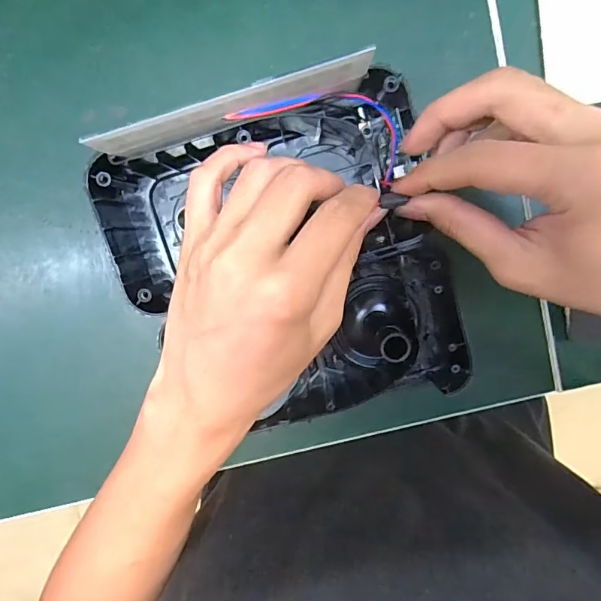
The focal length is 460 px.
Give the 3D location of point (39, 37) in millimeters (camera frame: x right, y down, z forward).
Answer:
(-164, -165, 286)

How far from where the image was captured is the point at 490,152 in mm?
182

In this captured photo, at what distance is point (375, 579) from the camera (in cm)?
23.6

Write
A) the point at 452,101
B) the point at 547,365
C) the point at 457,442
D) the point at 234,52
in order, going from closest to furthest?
the point at 452,101 < the point at 234,52 < the point at 547,365 < the point at 457,442

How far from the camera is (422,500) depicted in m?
0.296

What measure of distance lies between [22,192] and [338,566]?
0.302m

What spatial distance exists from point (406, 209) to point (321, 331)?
0.244 feet

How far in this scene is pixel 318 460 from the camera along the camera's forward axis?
0.349 m

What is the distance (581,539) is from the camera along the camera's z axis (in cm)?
27.6

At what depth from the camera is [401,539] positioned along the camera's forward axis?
0.263 m

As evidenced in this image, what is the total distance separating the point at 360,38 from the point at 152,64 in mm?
131

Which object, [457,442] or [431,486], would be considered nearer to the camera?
[431,486]

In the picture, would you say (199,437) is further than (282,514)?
No

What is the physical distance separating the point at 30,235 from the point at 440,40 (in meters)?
0.295

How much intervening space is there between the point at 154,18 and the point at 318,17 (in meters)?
0.100

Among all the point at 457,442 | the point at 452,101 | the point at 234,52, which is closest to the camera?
the point at 452,101

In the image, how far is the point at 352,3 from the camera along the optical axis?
0.280 metres

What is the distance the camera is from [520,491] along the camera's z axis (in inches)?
12.42

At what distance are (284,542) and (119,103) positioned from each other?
291mm

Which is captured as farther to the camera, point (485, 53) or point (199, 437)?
point (485, 53)

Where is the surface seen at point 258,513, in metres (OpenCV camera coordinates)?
(-0.028, 0.141, 0.302)

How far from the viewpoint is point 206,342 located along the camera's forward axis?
0.197m

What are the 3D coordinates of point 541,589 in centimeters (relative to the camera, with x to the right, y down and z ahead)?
(12.0, 14.4, 22.8)
